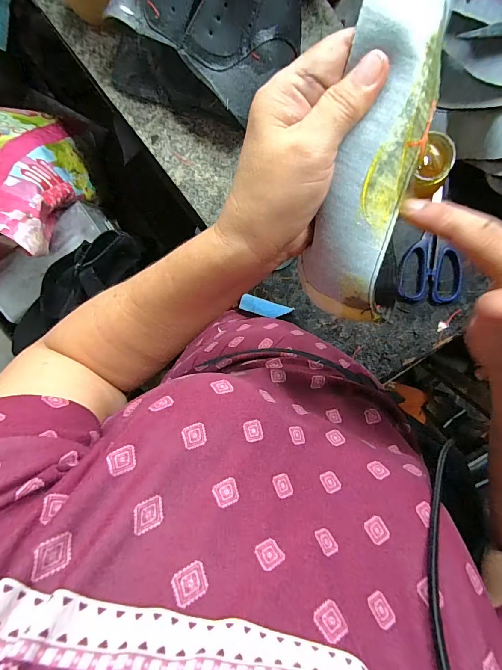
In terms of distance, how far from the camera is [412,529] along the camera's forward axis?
20.8cm

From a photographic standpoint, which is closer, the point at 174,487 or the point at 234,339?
the point at 174,487

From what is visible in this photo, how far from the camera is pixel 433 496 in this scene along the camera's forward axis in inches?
8.93

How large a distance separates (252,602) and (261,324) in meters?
0.301

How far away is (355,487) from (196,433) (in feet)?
0.370

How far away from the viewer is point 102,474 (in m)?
0.166

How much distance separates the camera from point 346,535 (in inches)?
7.77

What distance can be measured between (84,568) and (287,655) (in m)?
0.083

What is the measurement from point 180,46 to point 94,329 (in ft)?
0.977

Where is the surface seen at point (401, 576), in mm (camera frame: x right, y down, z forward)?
(83, 130, 188)

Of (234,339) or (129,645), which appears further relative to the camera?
(234,339)

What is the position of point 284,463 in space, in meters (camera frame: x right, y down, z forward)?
(0.022, 0.079, 0.216)

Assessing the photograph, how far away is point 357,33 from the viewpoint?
149 mm

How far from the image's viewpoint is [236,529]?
170 millimetres

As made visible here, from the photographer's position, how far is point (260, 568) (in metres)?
0.159

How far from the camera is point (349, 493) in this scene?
0.221 metres

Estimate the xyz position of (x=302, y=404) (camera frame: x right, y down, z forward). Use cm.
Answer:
(4.5, 5.7, 28.9)

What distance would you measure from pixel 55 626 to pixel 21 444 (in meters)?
0.085

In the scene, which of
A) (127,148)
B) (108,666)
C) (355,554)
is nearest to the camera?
(108,666)

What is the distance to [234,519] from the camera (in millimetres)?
173

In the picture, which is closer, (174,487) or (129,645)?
(129,645)

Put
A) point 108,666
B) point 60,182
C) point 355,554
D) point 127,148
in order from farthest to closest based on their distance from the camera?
point 60,182 > point 127,148 > point 355,554 > point 108,666

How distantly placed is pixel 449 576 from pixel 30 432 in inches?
9.47
